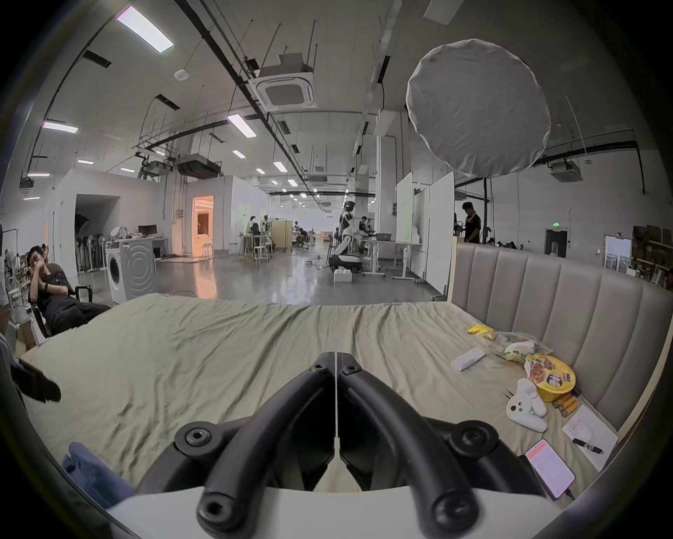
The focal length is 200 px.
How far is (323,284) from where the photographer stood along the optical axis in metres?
3.419

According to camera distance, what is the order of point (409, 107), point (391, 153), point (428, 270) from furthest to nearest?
point (391, 153), point (428, 270), point (409, 107)

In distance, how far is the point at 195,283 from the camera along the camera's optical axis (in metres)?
3.230

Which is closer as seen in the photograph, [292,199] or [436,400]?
[436,400]

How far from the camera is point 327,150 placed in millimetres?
6797

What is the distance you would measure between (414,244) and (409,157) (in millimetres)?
3709

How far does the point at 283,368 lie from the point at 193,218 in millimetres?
8005

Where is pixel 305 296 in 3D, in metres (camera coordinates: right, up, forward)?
(-0.446, -0.382, 2.789)

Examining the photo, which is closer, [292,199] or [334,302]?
[334,302]

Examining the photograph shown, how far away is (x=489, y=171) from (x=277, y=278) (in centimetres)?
366.3

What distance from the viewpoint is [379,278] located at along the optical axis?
12.669 feet

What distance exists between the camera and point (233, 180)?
6.101 meters

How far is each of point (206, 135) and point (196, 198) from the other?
2416 millimetres

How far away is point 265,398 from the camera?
1.244 feet

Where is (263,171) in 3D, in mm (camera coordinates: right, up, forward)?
(-2927, 3949, 7014)

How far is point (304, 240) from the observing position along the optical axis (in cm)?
695.4

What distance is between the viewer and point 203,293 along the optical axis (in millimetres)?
2702

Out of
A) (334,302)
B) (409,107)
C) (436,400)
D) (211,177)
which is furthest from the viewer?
(211,177)

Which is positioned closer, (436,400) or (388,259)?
(436,400)

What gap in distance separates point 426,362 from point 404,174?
20.473ft

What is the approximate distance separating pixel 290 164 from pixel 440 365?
320.18 inches

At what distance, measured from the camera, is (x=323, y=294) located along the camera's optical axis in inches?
113.55

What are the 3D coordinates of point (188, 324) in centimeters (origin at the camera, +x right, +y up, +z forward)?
(-62.4, -22.8, 66.8)
